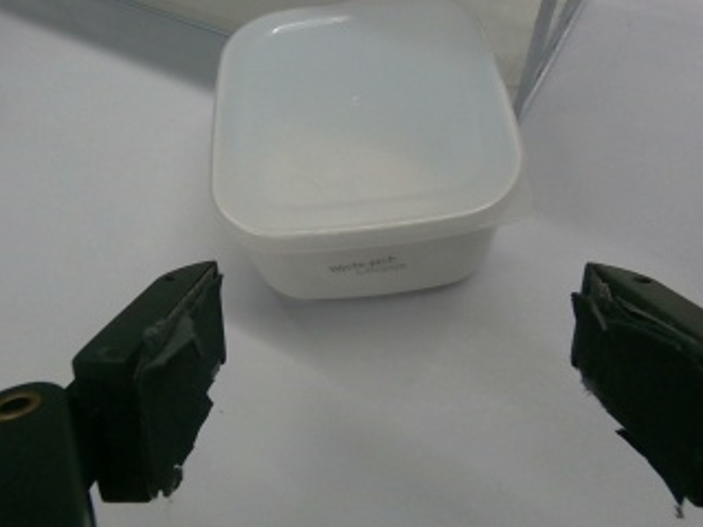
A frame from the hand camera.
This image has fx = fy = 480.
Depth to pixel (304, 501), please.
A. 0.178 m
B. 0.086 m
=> A. 0.178 m
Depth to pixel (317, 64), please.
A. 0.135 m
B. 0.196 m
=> B. 0.196 m
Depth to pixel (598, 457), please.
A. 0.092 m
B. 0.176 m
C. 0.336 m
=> B. 0.176 m
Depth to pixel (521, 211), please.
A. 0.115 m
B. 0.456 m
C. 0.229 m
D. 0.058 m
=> C. 0.229 m
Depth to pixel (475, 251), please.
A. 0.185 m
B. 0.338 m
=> A. 0.185 m
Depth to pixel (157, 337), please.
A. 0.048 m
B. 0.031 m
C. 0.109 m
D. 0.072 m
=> D. 0.072 m
